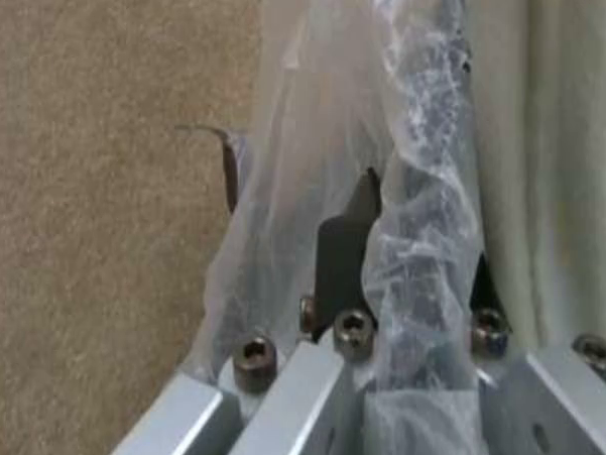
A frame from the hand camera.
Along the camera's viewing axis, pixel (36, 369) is 30.9cm out.
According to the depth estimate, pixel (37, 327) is 31.3cm from the camera.
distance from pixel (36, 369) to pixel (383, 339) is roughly 27.5cm
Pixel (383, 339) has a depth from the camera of 10.3cm.
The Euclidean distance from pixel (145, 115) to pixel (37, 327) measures 12.7cm.
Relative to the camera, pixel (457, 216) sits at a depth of 10.9cm.
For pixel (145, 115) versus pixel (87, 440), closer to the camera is pixel (87, 440).
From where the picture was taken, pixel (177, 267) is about 35.0cm away.
